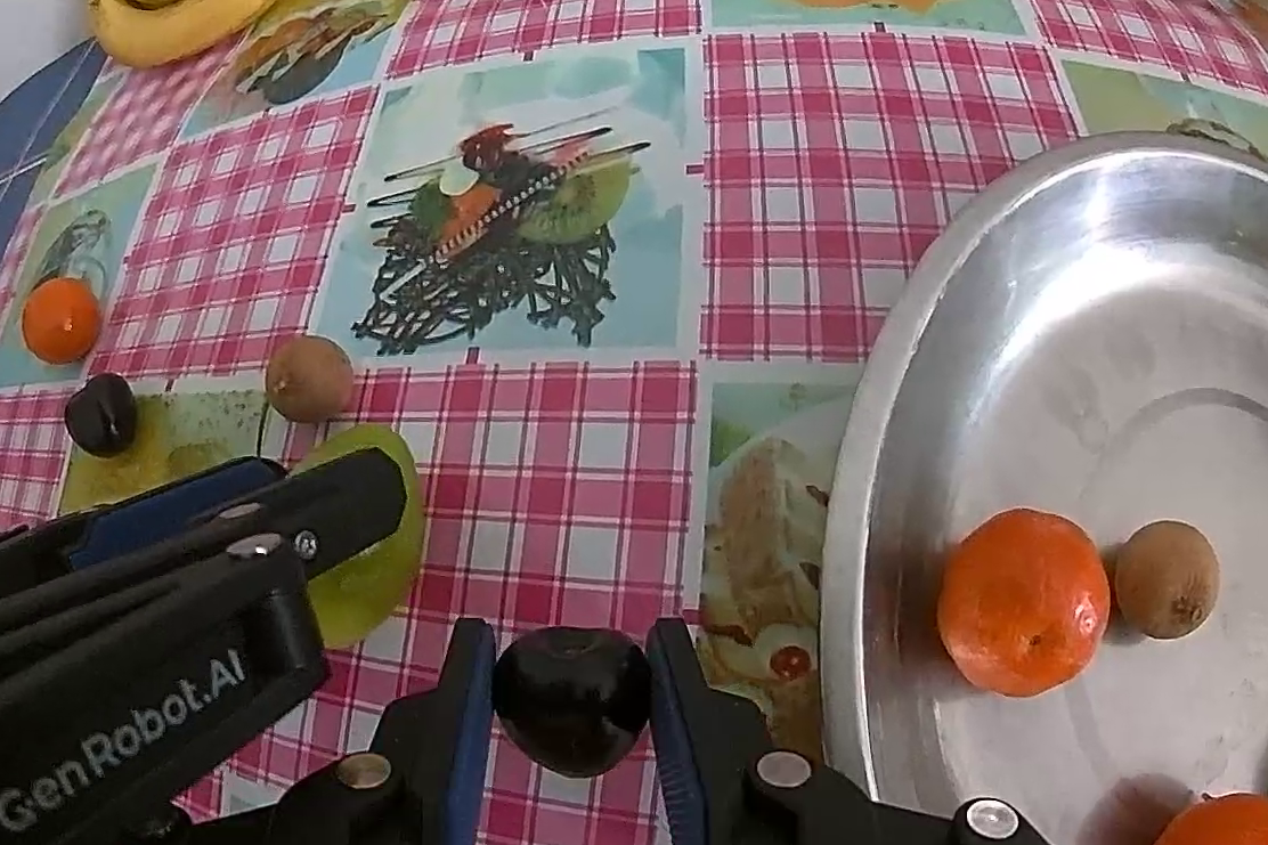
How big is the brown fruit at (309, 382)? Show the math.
Real size ~ 2.5 cm
Edges: (309, 335), (309, 422)
Size in pixels = 422 - 335 = 87 px
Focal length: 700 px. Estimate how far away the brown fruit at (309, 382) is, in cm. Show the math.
Distance from the camera = focal length * real size / size in pixels = 700 * 2.5 / 87 = 20.1 cm
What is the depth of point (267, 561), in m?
0.07
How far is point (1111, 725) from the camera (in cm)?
11.7
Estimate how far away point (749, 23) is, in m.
0.20
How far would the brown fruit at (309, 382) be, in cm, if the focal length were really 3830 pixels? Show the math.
Distance from the camera = focal length * real size / size in pixels = 3830 * 2.5 / 87 = 110.1 cm
